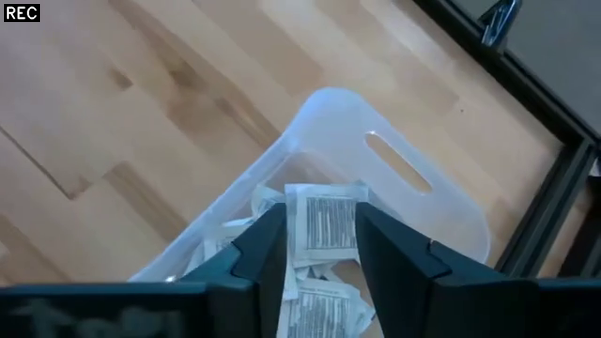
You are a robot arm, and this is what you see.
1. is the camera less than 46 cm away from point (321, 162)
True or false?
true
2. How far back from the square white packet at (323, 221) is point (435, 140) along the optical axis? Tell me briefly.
Something like 7.2 cm.
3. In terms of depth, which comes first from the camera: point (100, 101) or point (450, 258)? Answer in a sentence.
That's point (450, 258).
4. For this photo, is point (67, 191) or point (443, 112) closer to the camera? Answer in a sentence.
I'd say point (67, 191).
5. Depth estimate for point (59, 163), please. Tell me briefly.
Estimated at 21.4 cm.
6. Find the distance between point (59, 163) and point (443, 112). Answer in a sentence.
That's roughly 32.4 cm.
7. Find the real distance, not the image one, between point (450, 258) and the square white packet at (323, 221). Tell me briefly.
Roughly 14.9 cm in a straight line.
